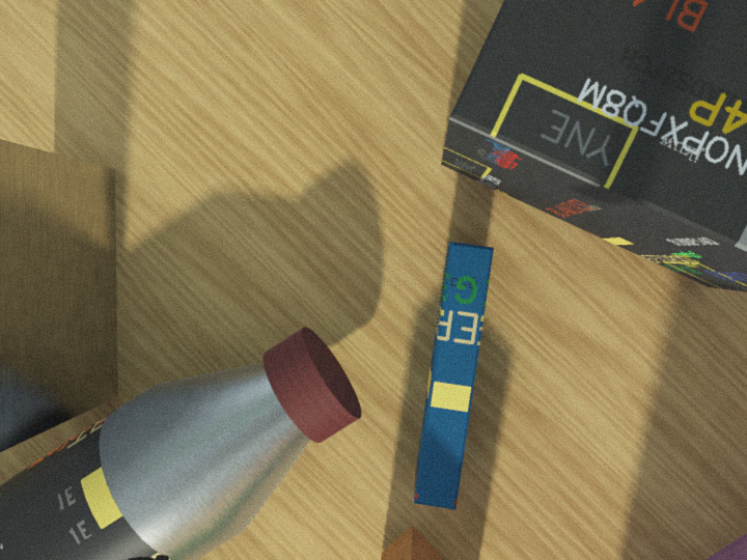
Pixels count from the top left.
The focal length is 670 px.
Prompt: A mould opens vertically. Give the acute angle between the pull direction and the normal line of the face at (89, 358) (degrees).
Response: 90 deg

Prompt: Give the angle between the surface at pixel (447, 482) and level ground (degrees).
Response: 0 deg

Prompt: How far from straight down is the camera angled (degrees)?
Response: 5 deg

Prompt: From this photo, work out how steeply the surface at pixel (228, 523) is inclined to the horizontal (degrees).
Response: 54 deg

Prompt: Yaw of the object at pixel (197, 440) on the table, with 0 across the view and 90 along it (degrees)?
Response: 33 deg

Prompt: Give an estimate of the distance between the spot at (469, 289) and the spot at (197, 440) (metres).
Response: 0.082 m

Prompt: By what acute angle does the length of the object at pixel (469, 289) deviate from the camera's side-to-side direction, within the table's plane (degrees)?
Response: 82 deg

